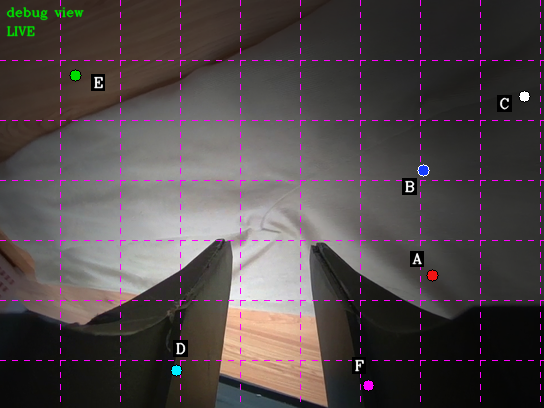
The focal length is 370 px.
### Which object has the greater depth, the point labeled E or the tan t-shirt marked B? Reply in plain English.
Comparing how far the point labeled E and the tan t-shirt marked B are from the camera, the farther is the point labeled E.

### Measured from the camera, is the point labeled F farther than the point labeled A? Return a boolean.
false

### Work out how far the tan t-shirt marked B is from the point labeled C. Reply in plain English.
The real-world distance between the tan t-shirt marked B and the point labeled C is approximately 5.3 centimeters.

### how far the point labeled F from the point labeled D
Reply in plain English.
As the crow flies, the point labeled F to the point labeled D is 3.5 centimeters.

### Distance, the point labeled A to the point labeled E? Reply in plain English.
The vector from the point labeled A to the point labeled E has a length of 26.9 centimeters.

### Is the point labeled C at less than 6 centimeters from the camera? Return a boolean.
false

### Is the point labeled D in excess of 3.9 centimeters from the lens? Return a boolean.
true

